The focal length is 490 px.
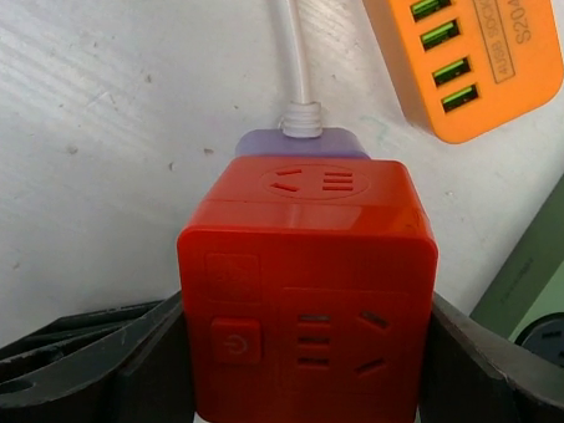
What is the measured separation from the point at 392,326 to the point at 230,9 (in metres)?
0.122

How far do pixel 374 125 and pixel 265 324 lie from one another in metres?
0.105

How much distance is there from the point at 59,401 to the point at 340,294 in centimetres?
6.4

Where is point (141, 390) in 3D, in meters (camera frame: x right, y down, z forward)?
(-0.026, 0.033, 0.089)

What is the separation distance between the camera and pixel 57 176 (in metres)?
0.191

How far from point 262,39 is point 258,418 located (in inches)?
4.99

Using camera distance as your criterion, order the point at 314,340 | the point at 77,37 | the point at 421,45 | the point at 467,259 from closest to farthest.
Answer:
the point at 314,340, the point at 421,45, the point at 77,37, the point at 467,259

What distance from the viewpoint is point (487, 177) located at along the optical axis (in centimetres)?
20.4

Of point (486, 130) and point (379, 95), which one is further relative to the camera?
point (379, 95)

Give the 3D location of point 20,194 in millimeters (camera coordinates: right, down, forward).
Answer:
(-100, -6, 192)

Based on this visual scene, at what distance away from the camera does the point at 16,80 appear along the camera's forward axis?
177mm

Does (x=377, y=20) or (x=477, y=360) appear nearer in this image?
(x=477, y=360)

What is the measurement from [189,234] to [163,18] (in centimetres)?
9.7

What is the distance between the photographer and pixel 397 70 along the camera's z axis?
0.173 meters

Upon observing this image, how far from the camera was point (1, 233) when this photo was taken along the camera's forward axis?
7.78 inches

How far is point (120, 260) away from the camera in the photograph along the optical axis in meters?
0.206

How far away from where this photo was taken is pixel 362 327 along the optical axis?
0.114 meters

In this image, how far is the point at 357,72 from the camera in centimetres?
18.5

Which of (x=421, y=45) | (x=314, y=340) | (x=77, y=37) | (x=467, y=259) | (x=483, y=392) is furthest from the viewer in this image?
(x=467, y=259)

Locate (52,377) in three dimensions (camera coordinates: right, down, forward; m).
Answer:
(-0.037, 0.027, 0.080)

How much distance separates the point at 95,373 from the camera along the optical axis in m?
0.081

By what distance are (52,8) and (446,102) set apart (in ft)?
0.442

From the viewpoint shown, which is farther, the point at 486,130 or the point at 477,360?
the point at 486,130
